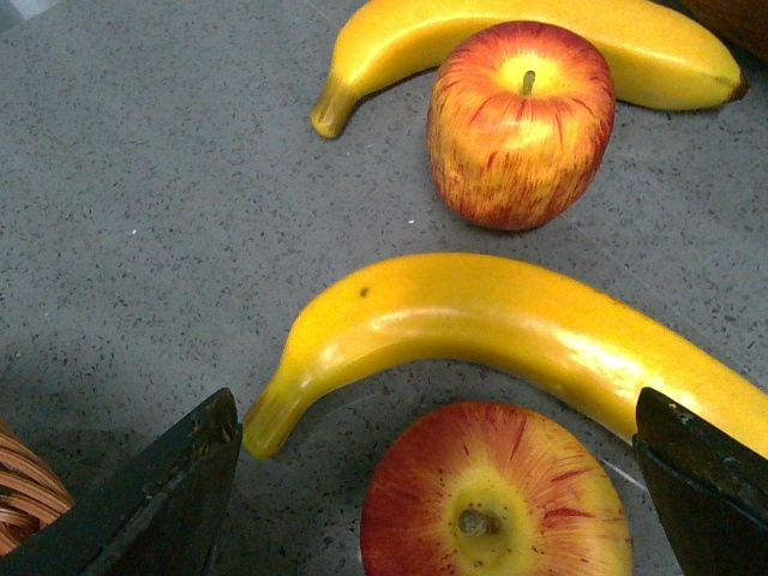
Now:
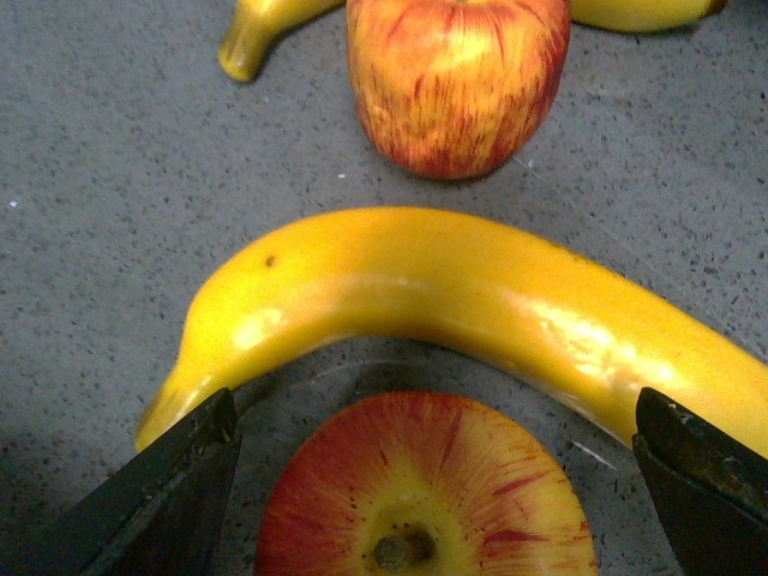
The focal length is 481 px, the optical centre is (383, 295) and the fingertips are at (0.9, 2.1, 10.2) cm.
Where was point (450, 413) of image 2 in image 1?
[517, 418]
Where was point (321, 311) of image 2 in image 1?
[404, 335]
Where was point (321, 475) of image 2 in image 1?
[416, 460]
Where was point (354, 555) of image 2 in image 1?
[443, 521]
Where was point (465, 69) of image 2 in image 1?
[530, 148]
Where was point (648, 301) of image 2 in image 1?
[674, 341]
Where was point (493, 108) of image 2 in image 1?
[550, 178]
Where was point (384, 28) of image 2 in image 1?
[467, 114]
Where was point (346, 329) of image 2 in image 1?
[419, 352]
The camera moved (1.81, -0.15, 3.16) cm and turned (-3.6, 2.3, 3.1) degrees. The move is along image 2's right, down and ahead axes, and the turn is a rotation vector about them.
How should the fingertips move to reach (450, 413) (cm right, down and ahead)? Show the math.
Same point in image 1: (517, 418)
Lens distortion: small
With the camera's turn undone = (517, 418) rotated by (3.6, -2.3, -3.1) degrees = (500, 378)
Disparity in x = 500 - 450 = 50 px
Pixels from centre = 500 - 383 = 117 px
Depth = (focal length · move right - pixels from centre · move ahead) / disparity = (481 · 1.81 - 117 · 3.16) / 50 = (870.61 - 369.72) / 50 = 500.89 / 50 = 10.0 cm
Right of the camera = (x - centre x) · depth / focal length = (450 - 383) · 10.0 / 481 = 1.4 cm
Down from the camera = (y - centre y) · depth / focal length = (413 - 295) · 10.0 / 481 = 2.5 cm
From the fingertips = (right, down, depth) - fingertips = (1.4, 2.5, 10.0) - (0.9, 2.1, 10.2) = (0.5, 0.4, -0.2) cm
Between the fingers? yes
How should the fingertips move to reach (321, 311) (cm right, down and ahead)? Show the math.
Same point in image 1: (404, 335)
Lens distortion: small
With the camera's turn undone = (404, 335) rotated by (3.6, -2.3, -3.1) degrees = (386, 304)
Disparity in x = 386 - 321 = 65 px
Pixels from centre = 386 - 383 = 3 px
Depth = (focal length · move right - pixels from centre · move ahead) / disparity = (481 · 1.81 - 3 · 3.16) / 65 = (870.61 - 9.48) / 65 = 861.13 / 65 = 13.2 cm
Right of the camera = (x - centre x) · depth / focal length = (321 - 383) · 13.2 / 481 = -1.7 cm
Down from the camera = (y - centre y) · depth / focal length = (311 - 295) · 13.2 / 481 = 0.4 cm
From the fingertips = (right, down, depth) - fingertips = (-1.7, 0.4, 13.2) - (0.9, 2.1, 10.2) = (-2.6, -1.7, 3.0) cm
Between the fingers? no
